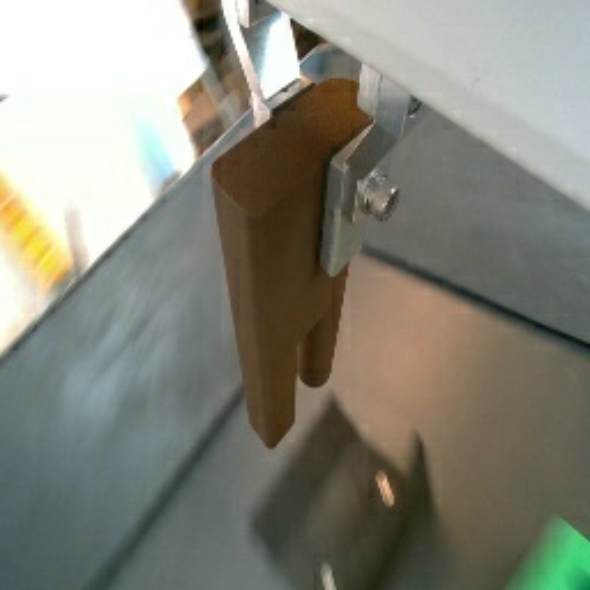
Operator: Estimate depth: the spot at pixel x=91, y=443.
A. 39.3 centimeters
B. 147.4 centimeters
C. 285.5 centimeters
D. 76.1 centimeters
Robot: A
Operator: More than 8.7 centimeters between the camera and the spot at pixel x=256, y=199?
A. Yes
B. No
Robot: A
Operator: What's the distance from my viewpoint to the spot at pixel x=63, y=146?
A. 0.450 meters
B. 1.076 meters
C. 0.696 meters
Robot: A
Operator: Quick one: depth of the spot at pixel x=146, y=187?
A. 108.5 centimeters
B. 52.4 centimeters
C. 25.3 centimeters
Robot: B
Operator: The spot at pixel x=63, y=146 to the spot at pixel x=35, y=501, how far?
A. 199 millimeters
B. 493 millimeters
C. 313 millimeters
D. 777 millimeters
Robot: C
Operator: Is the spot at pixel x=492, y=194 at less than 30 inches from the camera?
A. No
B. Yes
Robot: B
